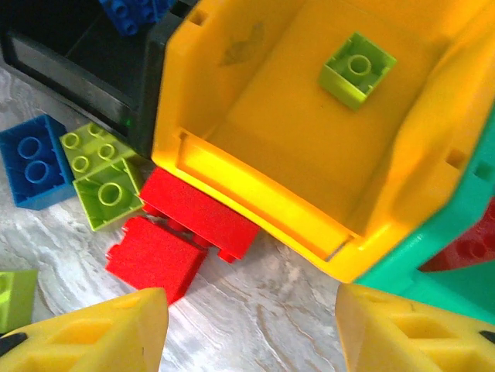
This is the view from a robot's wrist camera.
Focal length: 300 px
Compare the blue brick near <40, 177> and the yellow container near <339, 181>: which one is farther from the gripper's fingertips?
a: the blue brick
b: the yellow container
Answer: a
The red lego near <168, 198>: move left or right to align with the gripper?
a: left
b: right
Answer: b
